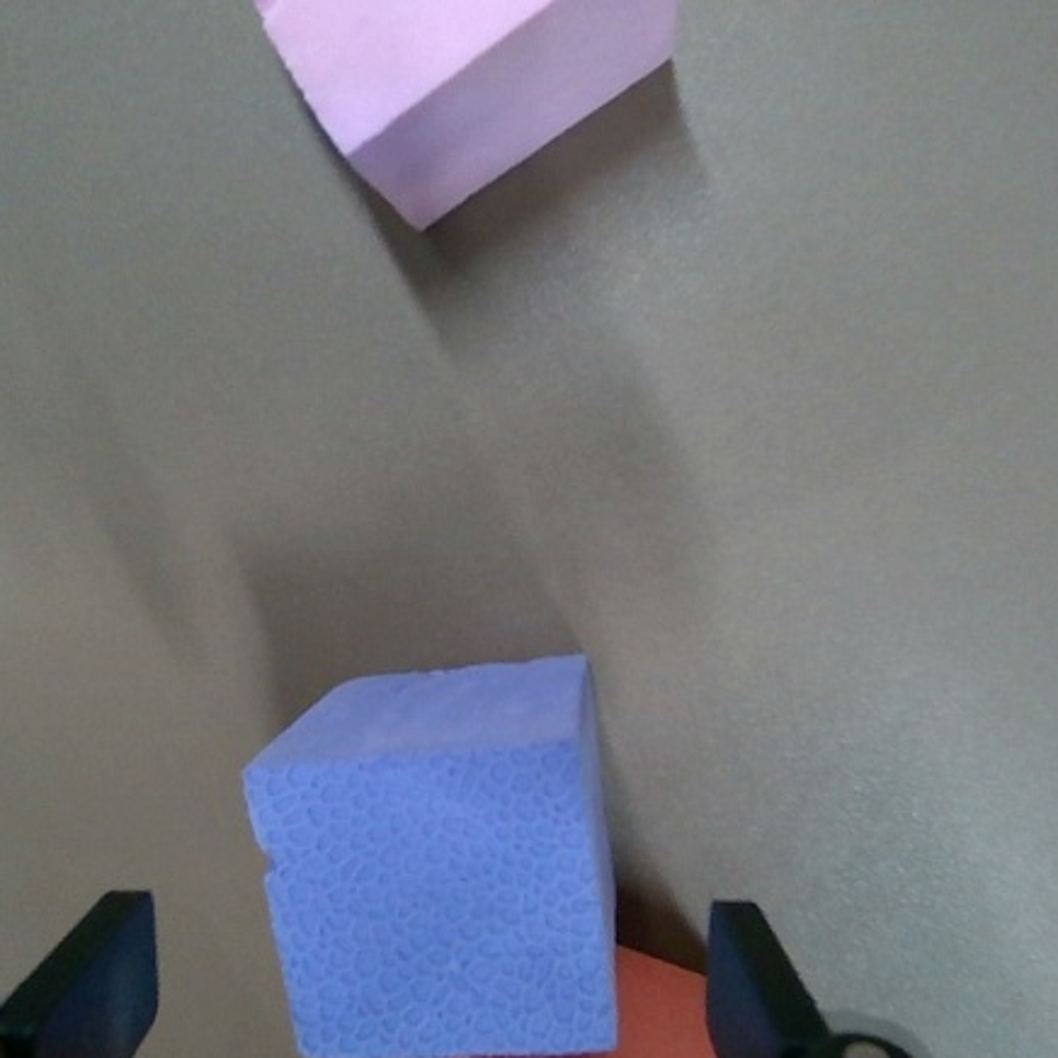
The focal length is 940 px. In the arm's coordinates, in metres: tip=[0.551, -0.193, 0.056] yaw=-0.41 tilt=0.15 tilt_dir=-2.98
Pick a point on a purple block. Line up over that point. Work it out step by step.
Purple block: pixel (428, 811)
Where the gripper would land: (435, 943)
Error right in the image ≈ 0.000 m
Error up in the image ≈ 0.025 m
Image right, in the arm's axes = (cos(yaw), sin(yaw)) = (cos(-0.41), sin(-0.41)) = (0.917, -0.399)
Image up, in the arm's axes = (-sin(yaw), cos(yaw)) = (0.399, 0.917)
Move = error right · image right + error up · image up = 0.000 · (0.917, -0.399) + 0.025 · (0.399, 0.917) = (0.010, 0.023) m
Target = tip + move = (0.551, -0.193) + (0.010, 0.023) = (0.561, -0.170) m
Distance to move = √(0.010² + 0.023²) = 0.025 m
Lined up already (within 0.02 m)? 0.025 ≥ 0.02, so no
